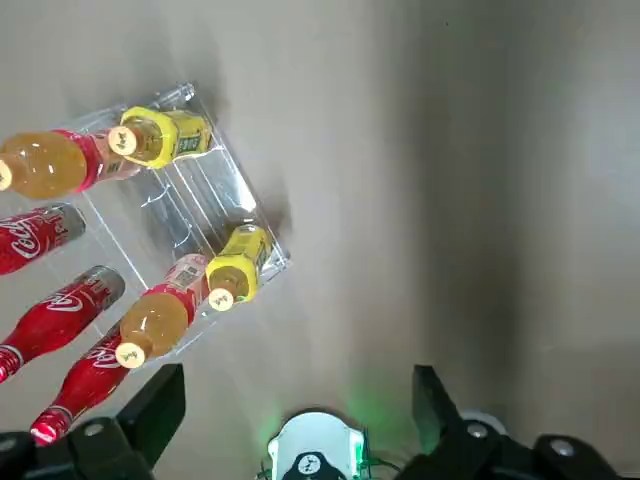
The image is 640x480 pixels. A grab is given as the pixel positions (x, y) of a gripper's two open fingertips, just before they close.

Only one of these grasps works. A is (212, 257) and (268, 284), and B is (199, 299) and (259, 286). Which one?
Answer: B

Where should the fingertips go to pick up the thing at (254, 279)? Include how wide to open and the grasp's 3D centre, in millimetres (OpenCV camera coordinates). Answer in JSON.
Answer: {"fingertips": [[198, 274], [260, 291]], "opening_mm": 76, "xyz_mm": [-109, 44, 462]}

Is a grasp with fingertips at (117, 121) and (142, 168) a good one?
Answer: Yes

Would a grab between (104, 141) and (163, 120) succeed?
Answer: Yes

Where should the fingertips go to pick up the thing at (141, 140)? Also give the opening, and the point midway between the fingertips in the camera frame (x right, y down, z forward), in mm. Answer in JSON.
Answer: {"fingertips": [[131, 106], [153, 171]], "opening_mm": 68, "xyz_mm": [-190, -113, 410]}

